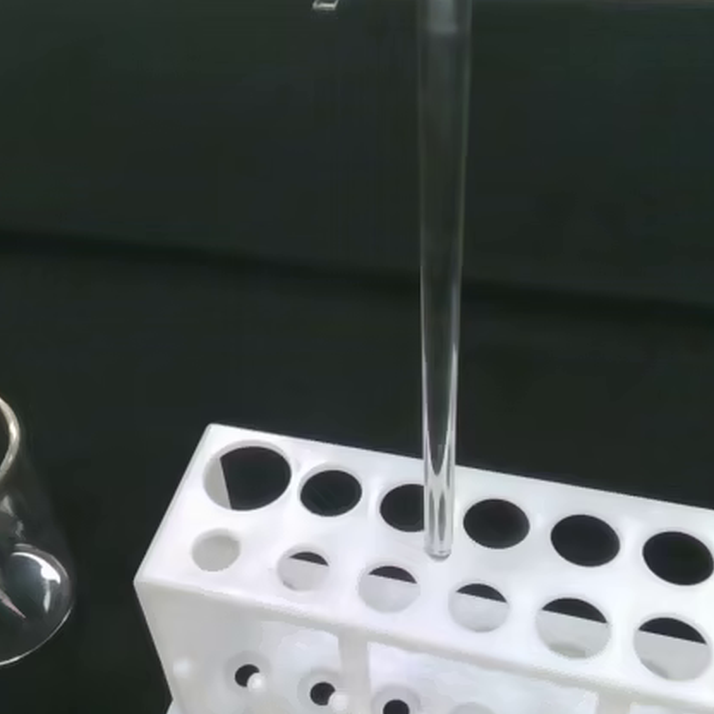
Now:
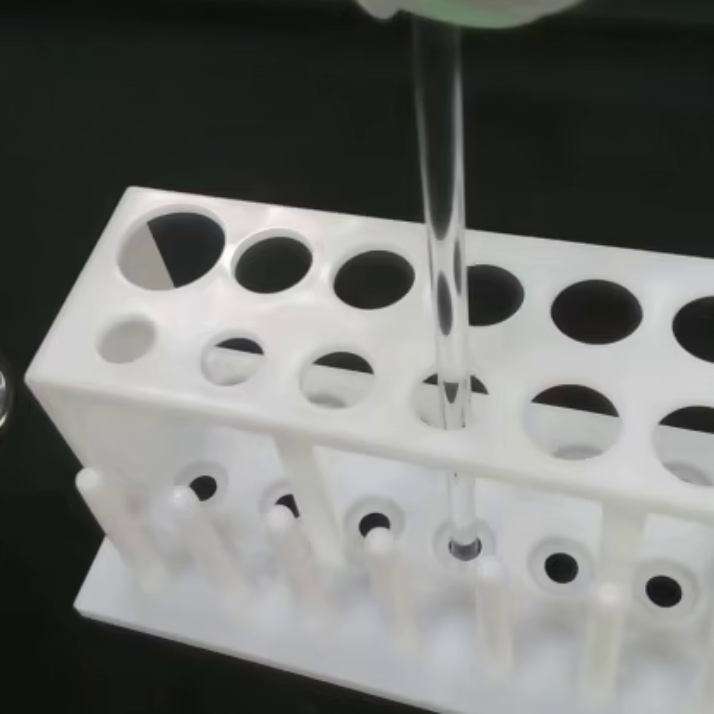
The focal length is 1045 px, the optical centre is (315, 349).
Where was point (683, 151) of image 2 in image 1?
[631, 399]
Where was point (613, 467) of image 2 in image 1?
[607, 664]
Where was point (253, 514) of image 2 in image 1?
[292, 699]
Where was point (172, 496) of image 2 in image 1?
[252, 683]
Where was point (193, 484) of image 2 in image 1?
[238, 672]
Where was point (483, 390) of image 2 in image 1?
[503, 600]
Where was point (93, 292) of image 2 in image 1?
[186, 511]
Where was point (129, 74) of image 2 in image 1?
[168, 312]
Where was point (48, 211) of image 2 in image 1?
[102, 428]
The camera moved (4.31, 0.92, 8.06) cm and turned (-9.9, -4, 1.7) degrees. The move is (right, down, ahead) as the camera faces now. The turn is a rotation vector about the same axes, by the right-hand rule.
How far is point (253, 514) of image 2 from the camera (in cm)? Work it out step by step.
In image 1: (292, 699)
Lens distortion: small
Without the rotation = (292, 699) rotated by (9.9, 4, -1.7) degrees = (372, 507)
Parallax in x = 372 − 253 = 119 px
Pixels from centre = 372 − 315 = 57 px
Depth = (focal length × move right − pixels from centre × move ahead) ÷ parallax = (1045 × 4.31 − 57 × 8.06) ÷ 119 = (4503.95 − 459.42) ÷ 119 = 4044.53 ÷ 119 = 34.0 cm
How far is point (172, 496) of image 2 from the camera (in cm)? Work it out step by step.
In image 1: (252, 683)
Lens distortion: small
Without the rotation = (252, 683) rotated by (9.9, 4, -1.7) degrees = (333, 493)
Parallax in x = 333 − 172 = 161 px
Pixels from centre = 333 − 315 = 18 px
Depth = (focal length × move right − pixels from centre × move ahead) ÷ parallax = (1045 × 4.31 − 18 × 8.06) ÷ 161 = (4503.95 − 145.08) ÷ 161 = 4358.87 ÷ 161 = 27.1 cm
